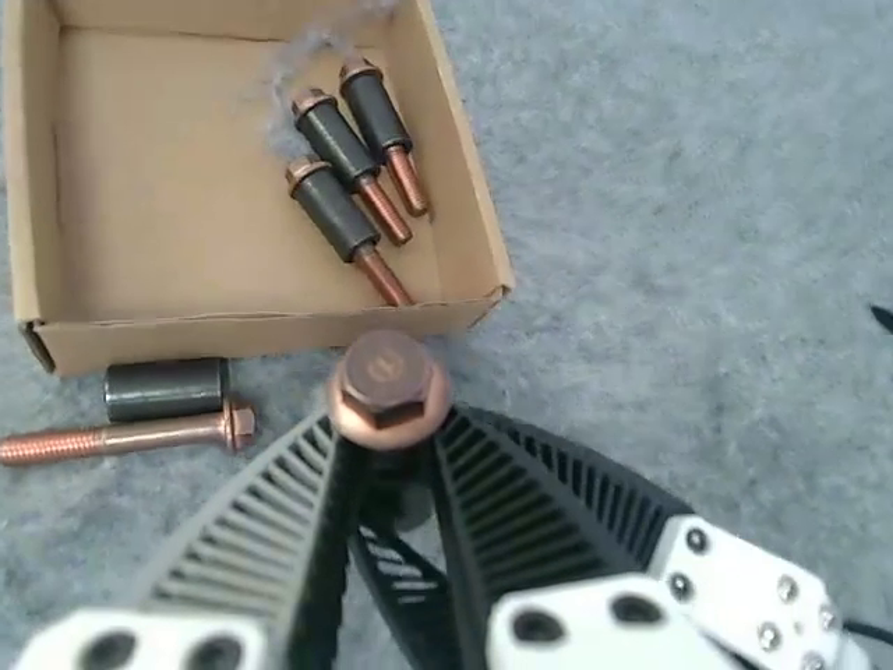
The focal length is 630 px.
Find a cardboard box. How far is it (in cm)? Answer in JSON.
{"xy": [166, 182], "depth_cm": 25.2}
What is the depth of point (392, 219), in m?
0.260
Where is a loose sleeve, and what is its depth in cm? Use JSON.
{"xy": [166, 390], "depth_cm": 19.9}
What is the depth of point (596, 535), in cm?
8.9
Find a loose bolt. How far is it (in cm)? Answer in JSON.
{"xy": [119, 440], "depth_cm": 20.2}
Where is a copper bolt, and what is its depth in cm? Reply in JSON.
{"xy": [387, 381], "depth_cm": 11.3}
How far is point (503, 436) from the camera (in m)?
0.114
